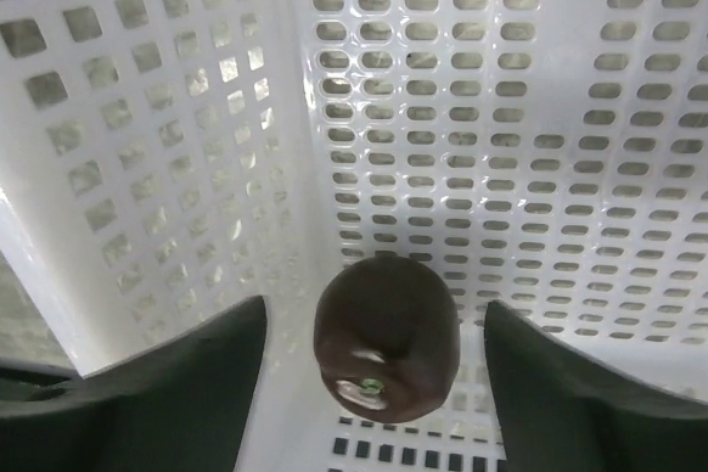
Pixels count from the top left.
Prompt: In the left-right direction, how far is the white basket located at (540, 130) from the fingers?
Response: 6.0 centimeters right

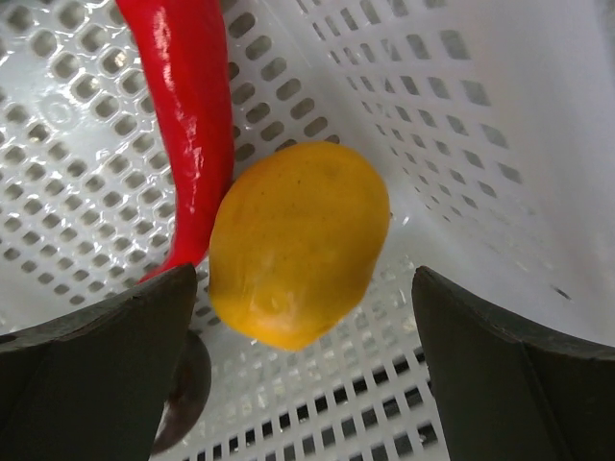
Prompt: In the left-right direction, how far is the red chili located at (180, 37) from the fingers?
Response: 3.6 centimeters left

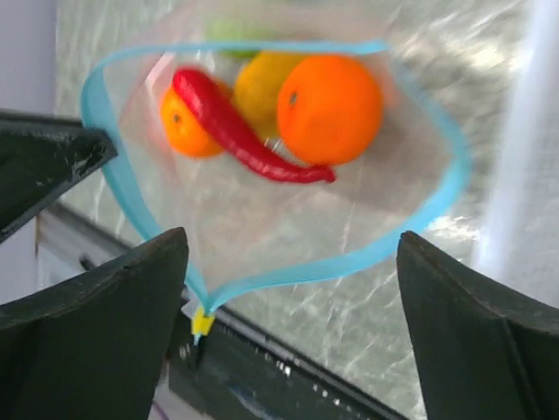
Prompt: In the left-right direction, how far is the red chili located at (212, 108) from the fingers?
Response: 6.6 centimeters left

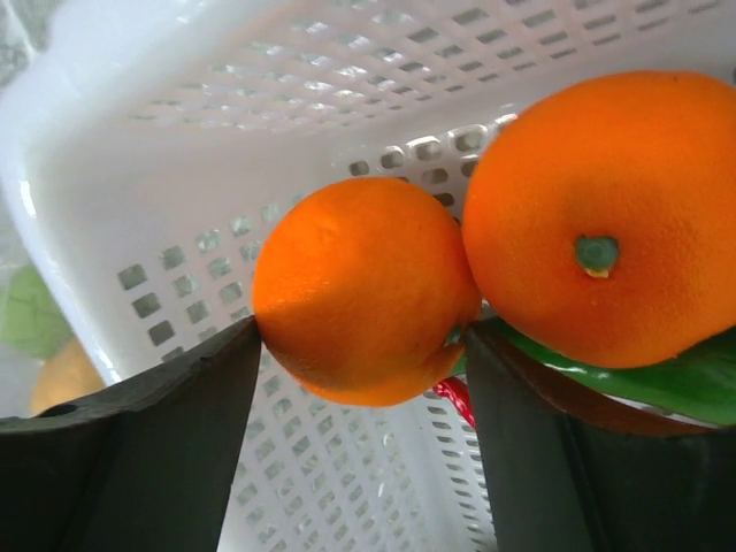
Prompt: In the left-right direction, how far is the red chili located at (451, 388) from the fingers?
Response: 3.8 centimeters right

